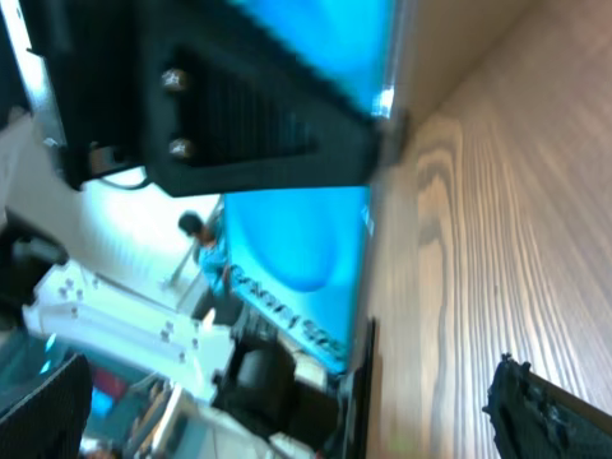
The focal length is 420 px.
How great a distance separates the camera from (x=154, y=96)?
0.113 meters

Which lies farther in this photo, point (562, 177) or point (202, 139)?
point (562, 177)

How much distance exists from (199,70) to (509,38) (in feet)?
2.188

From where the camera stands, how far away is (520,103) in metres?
0.507

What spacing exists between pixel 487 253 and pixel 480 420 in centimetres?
16.5

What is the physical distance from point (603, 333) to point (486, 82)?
0.457 meters

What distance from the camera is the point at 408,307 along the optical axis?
495 millimetres

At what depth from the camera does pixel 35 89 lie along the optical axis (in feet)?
0.382

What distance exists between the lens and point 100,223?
3.167m

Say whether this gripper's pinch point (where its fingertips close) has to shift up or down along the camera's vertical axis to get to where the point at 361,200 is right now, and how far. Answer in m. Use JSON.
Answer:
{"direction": "up", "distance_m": 0.042}

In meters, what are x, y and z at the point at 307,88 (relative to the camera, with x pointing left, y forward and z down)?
(0.000, 0.093, -0.032)

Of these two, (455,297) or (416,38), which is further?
(416,38)

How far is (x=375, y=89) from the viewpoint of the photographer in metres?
0.087

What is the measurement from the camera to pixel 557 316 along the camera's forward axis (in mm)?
310

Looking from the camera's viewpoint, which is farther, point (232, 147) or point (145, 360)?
point (145, 360)

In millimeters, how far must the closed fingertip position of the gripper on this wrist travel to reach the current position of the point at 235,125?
65

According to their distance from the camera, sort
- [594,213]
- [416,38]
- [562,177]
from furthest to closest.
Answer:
[416,38], [562,177], [594,213]

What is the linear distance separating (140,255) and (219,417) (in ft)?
10.406

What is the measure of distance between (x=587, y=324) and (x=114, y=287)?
0.400 m

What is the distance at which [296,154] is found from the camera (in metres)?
0.102

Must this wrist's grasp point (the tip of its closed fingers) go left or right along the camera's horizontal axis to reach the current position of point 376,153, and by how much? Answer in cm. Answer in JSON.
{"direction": "right", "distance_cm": 1.9}

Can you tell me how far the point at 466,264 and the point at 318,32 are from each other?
1.296 feet

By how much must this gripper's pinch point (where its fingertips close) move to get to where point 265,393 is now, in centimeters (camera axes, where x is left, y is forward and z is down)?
(3.6, 30.3, 12.4)

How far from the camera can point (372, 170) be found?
0.094 meters

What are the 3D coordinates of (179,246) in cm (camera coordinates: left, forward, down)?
(98.8, 318.3, 13.3)

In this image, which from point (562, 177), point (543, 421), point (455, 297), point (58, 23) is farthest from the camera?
point (455, 297)

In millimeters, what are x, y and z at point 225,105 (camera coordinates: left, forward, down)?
(21, 106, -32)
